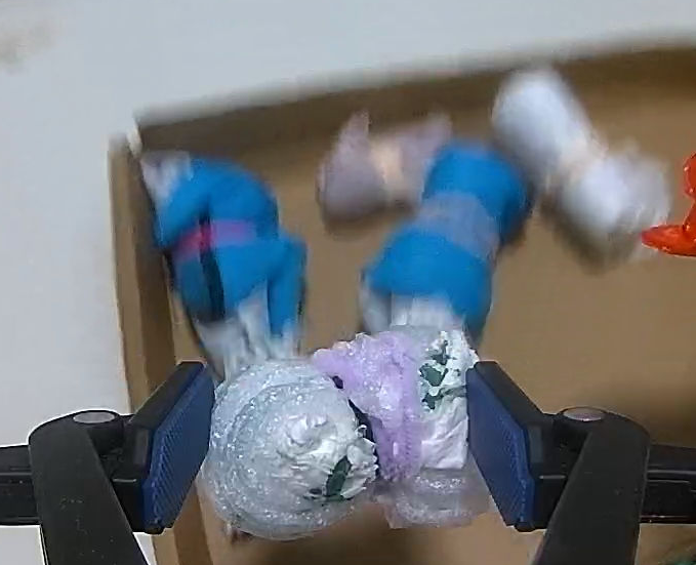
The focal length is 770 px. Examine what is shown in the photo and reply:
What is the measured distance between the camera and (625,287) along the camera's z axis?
314 mm

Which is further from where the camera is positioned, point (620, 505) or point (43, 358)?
point (43, 358)

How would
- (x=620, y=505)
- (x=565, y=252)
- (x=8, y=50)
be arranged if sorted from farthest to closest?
(x=8, y=50) > (x=565, y=252) > (x=620, y=505)

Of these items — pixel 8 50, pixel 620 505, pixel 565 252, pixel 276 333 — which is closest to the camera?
pixel 620 505

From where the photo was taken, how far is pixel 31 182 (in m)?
0.347

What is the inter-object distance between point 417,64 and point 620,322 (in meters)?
0.174

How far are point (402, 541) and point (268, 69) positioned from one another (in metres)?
0.245

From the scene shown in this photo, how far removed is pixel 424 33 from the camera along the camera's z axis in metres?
0.403

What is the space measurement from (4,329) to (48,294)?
0.97 inches

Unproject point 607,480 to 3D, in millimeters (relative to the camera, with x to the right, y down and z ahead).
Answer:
(30, 24, 86)

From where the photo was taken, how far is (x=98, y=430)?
0.102m

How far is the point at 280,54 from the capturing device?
393mm

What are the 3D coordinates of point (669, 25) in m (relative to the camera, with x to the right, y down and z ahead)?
(0.193, -0.151, 0.417)

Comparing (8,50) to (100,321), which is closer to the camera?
(100,321)

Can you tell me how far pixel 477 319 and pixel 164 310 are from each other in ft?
0.387

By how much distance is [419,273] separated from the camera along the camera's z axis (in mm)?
270

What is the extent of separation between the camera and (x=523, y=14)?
415 millimetres

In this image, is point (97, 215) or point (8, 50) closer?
point (97, 215)

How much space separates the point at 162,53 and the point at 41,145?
0.274 feet

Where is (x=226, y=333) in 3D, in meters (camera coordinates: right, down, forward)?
(-0.043, 0.019, 0.275)

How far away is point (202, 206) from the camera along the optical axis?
282mm

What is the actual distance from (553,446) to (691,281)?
24.5 centimetres

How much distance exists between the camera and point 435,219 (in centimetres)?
28.4
